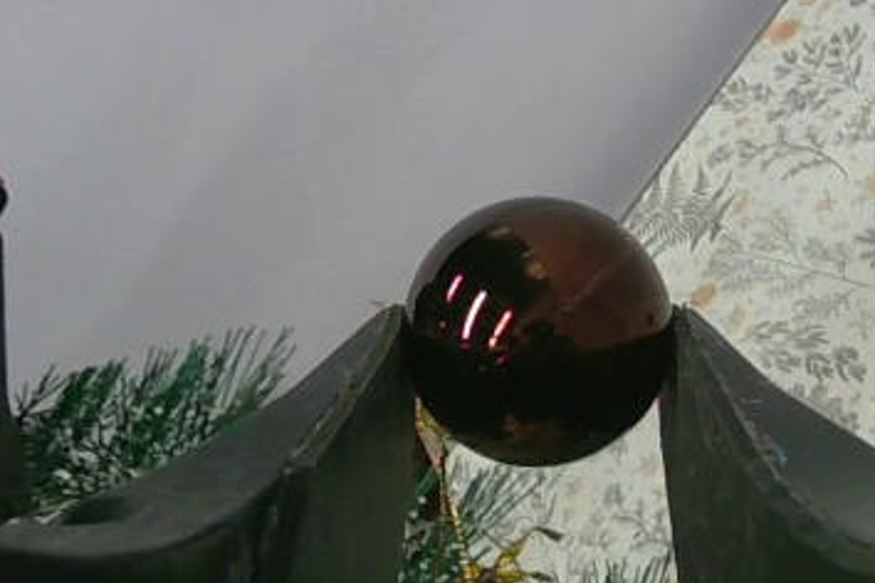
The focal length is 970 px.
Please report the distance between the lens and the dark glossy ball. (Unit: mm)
119 millimetres

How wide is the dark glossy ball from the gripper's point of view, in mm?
35 millimetres

